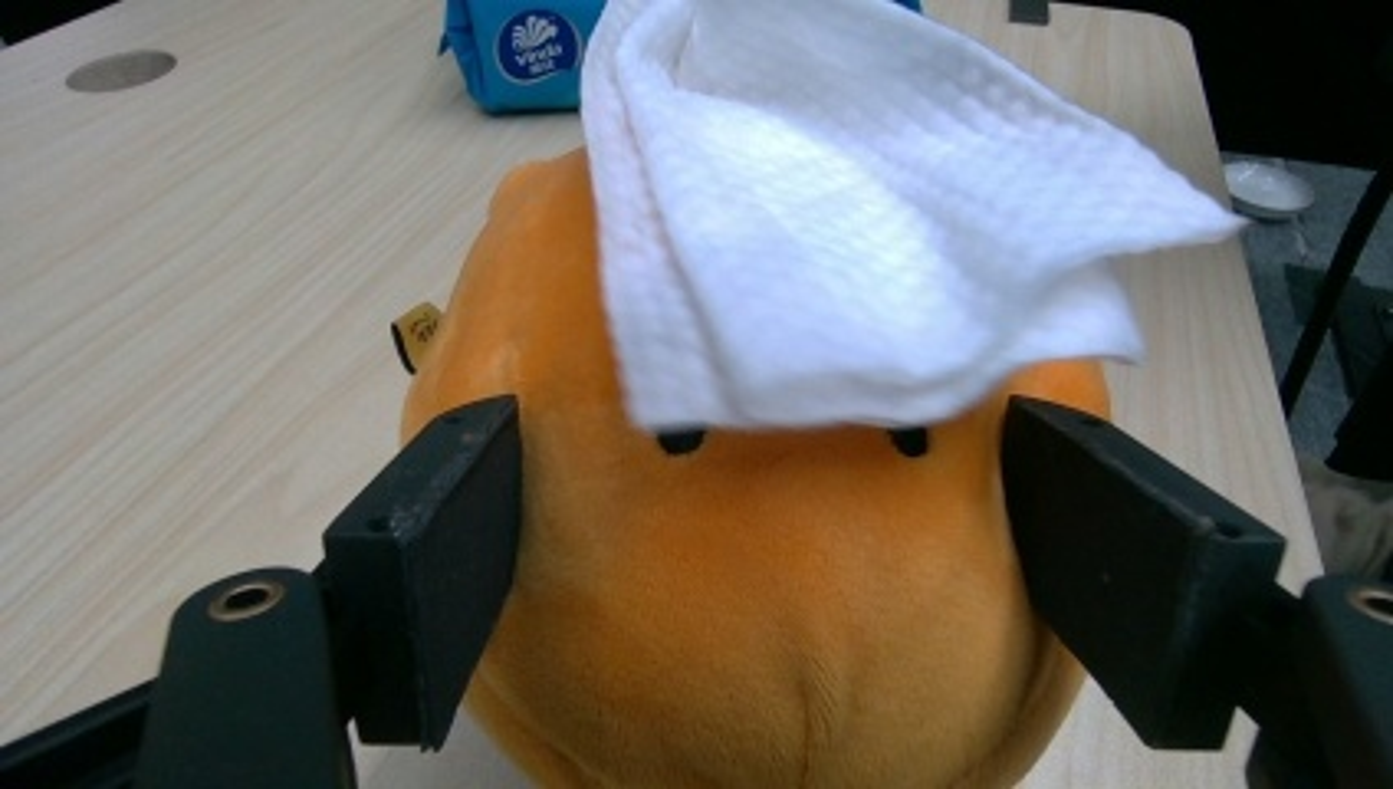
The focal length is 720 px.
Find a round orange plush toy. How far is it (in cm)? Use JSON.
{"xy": [770, 632], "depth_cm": 7.5}
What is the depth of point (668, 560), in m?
0.079
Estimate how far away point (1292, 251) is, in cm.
128.8
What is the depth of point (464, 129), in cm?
31.7
